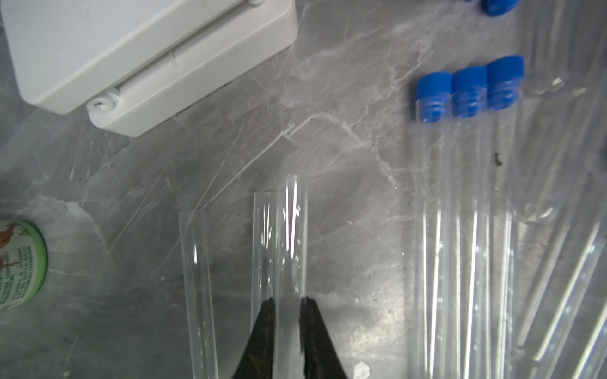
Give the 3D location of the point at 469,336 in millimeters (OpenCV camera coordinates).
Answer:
(91, 71, 110)

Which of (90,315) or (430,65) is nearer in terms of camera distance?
(430,65)

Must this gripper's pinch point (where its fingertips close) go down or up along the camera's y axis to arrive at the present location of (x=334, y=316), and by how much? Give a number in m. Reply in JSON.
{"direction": "down", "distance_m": 0.019}

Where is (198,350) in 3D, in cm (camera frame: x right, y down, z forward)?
(-6.3, 9.8, 13.8)

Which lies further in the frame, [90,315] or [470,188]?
[90,315]

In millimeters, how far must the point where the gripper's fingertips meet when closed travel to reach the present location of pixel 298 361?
37

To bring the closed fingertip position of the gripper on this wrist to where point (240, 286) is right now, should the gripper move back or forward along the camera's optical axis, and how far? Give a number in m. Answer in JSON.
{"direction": "forward", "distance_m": 0.040}

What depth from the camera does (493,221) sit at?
11.1 centimetres

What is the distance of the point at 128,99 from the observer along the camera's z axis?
5.00 inches

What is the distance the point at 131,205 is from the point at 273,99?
0.404 feet

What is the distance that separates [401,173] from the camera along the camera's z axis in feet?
0.395

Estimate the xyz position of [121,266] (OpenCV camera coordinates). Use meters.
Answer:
(-0.124, 0.051, 0.152)

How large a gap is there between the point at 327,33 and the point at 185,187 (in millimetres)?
131

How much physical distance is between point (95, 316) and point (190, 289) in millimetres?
81

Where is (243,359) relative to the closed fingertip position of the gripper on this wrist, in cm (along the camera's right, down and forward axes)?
(-1.5, -0.4, -3.3)

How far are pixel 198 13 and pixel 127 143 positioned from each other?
0.353 ft

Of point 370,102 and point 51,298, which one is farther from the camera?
point 51,298

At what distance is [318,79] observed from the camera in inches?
5.18

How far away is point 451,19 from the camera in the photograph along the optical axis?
0.390 ft

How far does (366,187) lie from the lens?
123 mm

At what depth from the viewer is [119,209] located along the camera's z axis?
15.5 centimetres

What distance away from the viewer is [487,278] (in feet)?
0.361

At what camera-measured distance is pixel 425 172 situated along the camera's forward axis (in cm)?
11.8

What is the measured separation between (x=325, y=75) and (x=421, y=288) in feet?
0.420

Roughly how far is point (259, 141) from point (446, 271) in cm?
12.8
